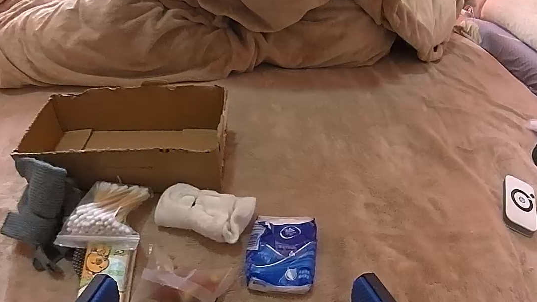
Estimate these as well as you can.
Is the blue tissue pack at (x=280, y=256) too wide for a 27mm grip? Reply YES or NO.

YES

Left or right: which way does the yellow cartoon packet at (x=106, y=262) travel to reach the blue tissue pack at (x=280, y=256) in this shot?

right

